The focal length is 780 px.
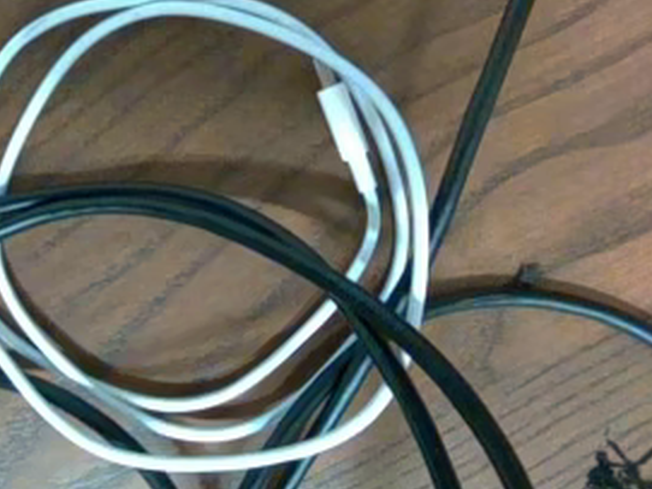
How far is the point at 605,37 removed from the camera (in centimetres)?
20.0

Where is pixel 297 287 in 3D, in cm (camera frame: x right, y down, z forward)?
(-0.7, 1.0, 18.7)

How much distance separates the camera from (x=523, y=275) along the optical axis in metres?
0.198

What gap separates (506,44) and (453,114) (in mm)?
19

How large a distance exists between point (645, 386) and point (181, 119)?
128mm

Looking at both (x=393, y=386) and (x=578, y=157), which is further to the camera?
(x=578, y=157)

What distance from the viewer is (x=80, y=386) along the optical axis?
17.8cm

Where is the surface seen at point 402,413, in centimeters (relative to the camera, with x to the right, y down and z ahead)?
(1.6, 3.7, 17.9)

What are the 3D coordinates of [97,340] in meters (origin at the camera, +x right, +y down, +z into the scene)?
(-0.054, 0.023, 0.179)

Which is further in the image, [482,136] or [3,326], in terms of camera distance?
[482,136]

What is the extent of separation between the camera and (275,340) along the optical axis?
0.612 ft

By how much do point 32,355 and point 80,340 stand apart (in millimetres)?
12

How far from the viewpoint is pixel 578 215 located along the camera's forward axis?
200mm

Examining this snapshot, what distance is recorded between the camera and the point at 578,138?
20.0 cm

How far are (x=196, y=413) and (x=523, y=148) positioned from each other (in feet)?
0.324

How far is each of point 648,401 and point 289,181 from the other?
0.101 m

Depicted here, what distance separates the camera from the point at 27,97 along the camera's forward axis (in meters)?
0.177

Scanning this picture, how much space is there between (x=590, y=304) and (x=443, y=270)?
0.115ft

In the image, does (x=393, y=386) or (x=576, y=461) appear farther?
(x=576, y=461)

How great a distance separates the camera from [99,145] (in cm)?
17.9

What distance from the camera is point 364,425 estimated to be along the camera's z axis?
18.6 cm
